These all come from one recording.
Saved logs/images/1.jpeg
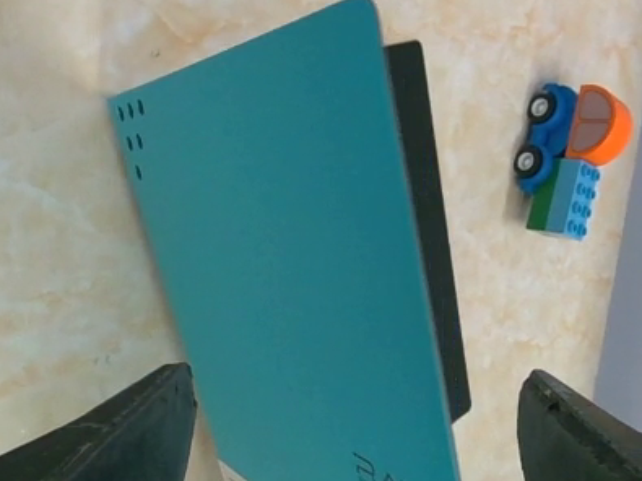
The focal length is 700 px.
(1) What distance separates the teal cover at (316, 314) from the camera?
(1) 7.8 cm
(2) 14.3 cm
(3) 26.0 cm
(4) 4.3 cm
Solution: 3
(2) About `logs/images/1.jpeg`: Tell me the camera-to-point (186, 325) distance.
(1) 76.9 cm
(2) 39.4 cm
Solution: 2
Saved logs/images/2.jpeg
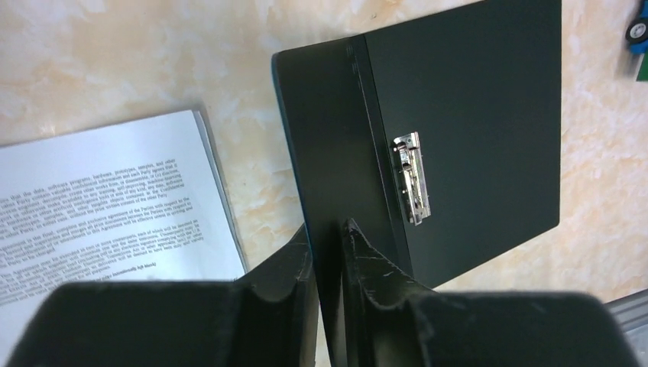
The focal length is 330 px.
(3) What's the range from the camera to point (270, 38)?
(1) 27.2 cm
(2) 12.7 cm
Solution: 1
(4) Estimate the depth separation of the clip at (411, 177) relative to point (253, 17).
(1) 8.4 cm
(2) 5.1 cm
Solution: 1
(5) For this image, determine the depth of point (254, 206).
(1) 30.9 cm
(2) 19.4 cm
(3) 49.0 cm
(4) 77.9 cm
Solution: 1
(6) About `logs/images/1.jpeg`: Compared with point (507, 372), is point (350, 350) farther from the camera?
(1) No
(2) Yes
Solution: 1
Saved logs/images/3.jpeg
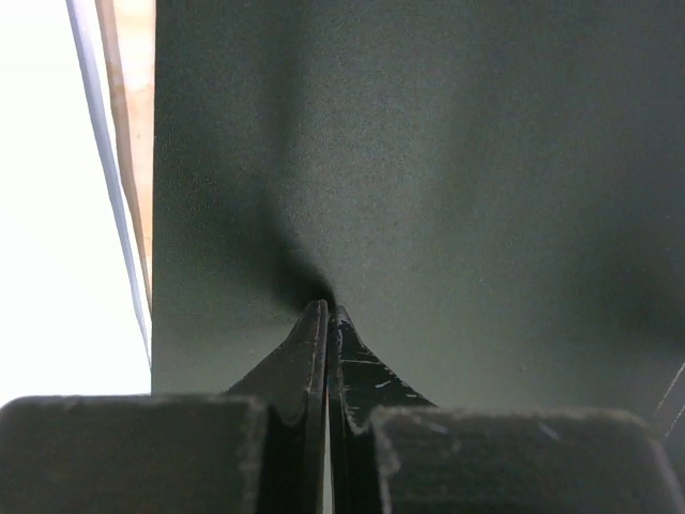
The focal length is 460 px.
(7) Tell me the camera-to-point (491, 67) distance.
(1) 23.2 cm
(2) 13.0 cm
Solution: 2
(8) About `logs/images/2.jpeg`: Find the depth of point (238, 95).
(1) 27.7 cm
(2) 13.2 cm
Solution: 1
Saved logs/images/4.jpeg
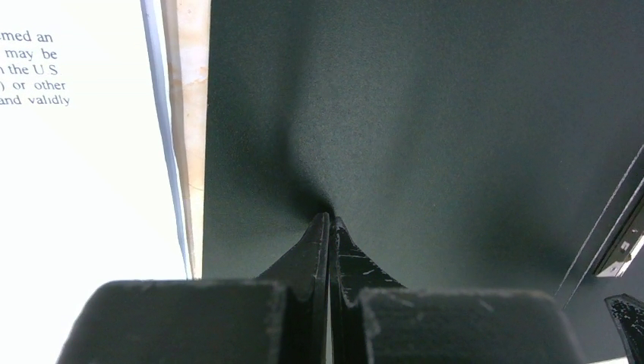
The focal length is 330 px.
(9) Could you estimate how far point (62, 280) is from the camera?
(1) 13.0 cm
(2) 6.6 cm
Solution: 1
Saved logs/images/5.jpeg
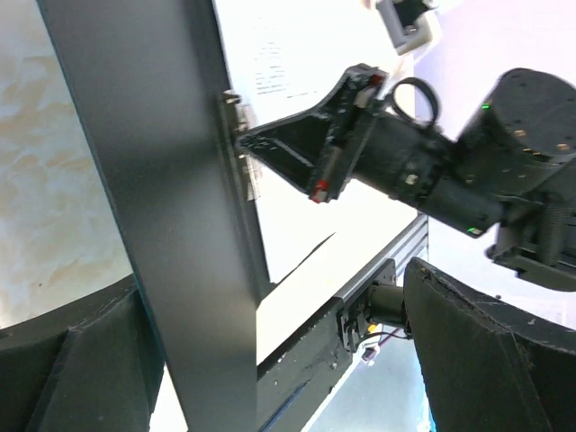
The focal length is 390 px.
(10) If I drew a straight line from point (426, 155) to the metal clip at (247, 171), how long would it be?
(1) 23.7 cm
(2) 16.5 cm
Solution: 2
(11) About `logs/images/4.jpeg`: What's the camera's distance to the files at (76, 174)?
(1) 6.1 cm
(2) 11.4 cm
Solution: 2
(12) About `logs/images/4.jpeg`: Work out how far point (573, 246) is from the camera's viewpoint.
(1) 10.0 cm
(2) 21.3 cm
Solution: 2
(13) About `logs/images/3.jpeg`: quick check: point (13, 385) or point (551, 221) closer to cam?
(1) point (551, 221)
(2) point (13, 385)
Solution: 2
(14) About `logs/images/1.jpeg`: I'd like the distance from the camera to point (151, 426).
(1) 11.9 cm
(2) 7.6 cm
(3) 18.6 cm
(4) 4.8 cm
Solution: 1
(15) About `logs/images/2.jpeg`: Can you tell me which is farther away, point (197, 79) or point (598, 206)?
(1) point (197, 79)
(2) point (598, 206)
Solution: 2
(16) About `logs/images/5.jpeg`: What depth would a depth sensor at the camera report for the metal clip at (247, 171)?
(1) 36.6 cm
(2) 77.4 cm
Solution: 1
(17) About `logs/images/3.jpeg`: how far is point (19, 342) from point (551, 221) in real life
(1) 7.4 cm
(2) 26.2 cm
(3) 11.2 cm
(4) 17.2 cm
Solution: 4
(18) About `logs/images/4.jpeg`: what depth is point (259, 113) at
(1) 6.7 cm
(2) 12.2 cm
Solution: 2
